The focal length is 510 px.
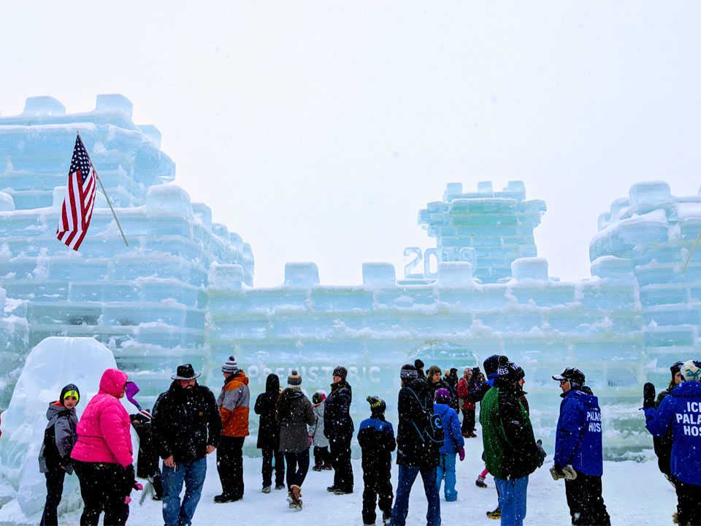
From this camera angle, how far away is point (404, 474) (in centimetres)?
497

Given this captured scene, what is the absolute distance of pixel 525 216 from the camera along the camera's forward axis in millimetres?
20922

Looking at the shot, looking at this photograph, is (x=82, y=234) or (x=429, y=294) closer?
(x=82, y=234)

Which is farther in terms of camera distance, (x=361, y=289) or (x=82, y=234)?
(x=361, y=289)

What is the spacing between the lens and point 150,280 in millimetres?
9148

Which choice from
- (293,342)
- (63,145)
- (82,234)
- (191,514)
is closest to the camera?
(191,514)

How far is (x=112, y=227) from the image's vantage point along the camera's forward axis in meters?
9.50

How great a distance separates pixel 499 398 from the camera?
4438 mm

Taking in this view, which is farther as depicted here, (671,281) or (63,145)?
(63,145)

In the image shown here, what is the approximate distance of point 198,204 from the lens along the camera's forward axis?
11.3 meters

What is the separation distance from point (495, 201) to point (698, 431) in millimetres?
16906

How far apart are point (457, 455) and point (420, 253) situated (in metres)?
13.4

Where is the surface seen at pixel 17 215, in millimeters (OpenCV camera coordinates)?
(-6254, -886, 9578)

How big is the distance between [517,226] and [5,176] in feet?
57.4

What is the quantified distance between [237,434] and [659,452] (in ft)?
16.2

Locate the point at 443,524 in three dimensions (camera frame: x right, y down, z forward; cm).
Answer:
(104, 294, 571)

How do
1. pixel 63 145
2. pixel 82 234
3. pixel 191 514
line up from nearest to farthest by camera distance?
1. pixel 191 514
2. pixel 82 234
3. pixel 63 145

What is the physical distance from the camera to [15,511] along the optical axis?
6078 mm

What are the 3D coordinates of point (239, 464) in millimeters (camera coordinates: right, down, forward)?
(-1499, 2707, 6855)

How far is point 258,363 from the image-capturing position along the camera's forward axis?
32.3 ft

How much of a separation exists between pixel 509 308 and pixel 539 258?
115cm

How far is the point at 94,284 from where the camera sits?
30.5 ft

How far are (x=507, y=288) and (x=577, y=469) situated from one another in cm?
538
